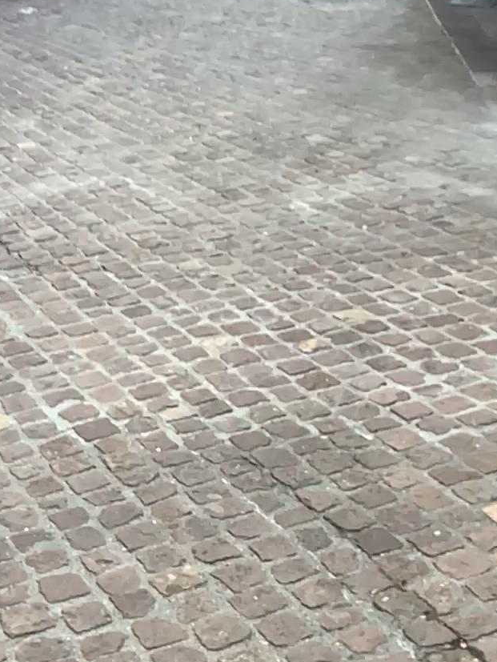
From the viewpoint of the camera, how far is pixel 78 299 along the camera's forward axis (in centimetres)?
416

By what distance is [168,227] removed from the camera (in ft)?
15.7

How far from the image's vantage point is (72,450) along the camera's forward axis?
3.17 m

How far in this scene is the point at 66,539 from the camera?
2.77 metres

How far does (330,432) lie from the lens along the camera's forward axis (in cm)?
320

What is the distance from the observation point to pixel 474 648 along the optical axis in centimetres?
236

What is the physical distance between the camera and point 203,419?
329 cm

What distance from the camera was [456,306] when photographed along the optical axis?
3990 mm
